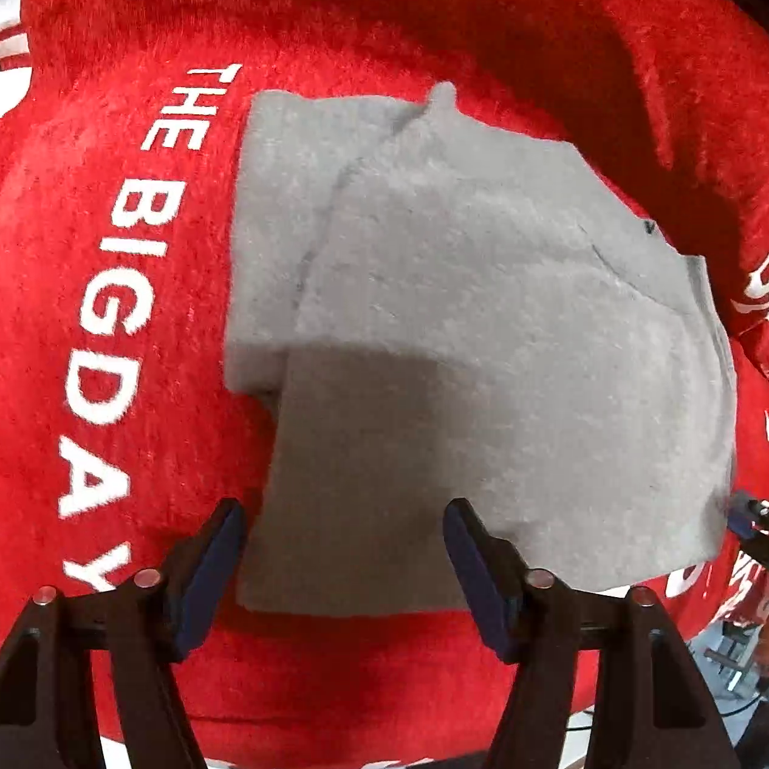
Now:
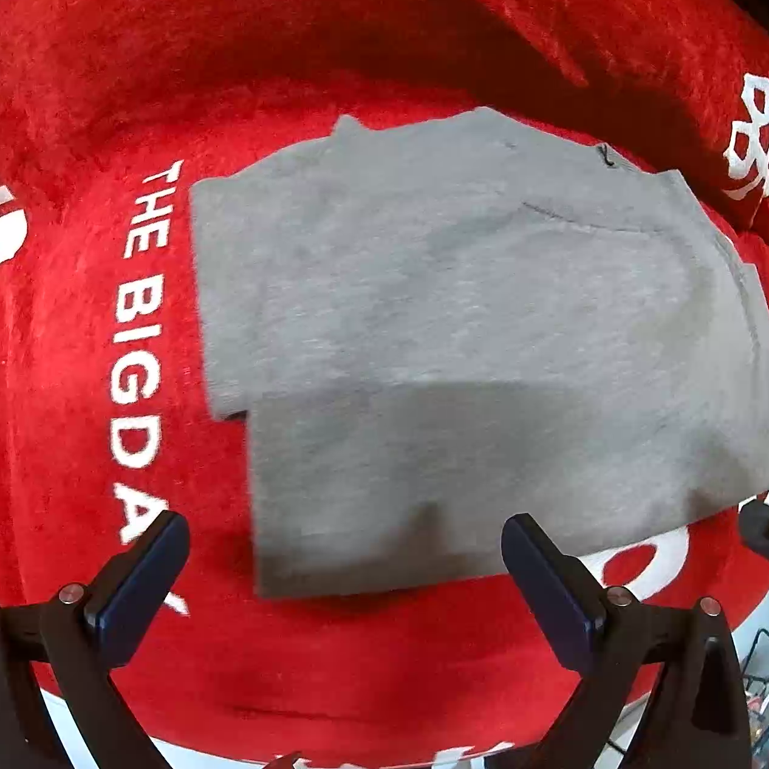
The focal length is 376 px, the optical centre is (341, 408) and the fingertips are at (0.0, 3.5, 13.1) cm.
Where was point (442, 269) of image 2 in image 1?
[512, 280]
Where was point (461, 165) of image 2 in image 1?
[549, 187]
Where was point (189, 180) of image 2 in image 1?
[247, 87]
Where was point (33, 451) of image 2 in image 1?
out of view
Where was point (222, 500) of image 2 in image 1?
[202, 490]
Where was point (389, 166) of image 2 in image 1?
[484, 159]
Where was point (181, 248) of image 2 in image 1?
[219, 159]
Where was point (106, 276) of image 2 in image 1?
[110, 164]
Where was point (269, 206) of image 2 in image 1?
[348, 149]
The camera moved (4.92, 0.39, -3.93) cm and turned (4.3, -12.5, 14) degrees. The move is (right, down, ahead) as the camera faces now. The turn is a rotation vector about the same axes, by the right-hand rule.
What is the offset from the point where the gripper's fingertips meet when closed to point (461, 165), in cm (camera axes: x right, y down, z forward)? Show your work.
In image 1: (549, 187)
Lens distortion: too large to triangulate
Depth by eye: about 20.0 cm
Right of the camera: about 7.9 cm
Down from the camera: about -15.9 cm
From the fingertips = (right, down, depth) - fingertips = (7.9, -15.9, 20.0) - (0.0, 3.5, 13.1) = (7.9, -19.4, 6.9) cm
Would the fingertips close on that exact spot? no
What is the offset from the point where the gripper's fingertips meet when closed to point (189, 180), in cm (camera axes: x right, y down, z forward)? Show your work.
In image 1: (247, 87)
Lens distortion: too large to triangulate
Depth by eye: about 21.6 cm
Right of the camera: about -10.8 cm
Down from the camera: about -16.3 cm
From the fingertips = (right, down, depth) - fingertips = (-10.8, -16.3, 21.6) - (0.0, 3.5, 13.1) = (-10.8, -19.8, 8.5) cm
Would the fingertips close on that exact spot? no
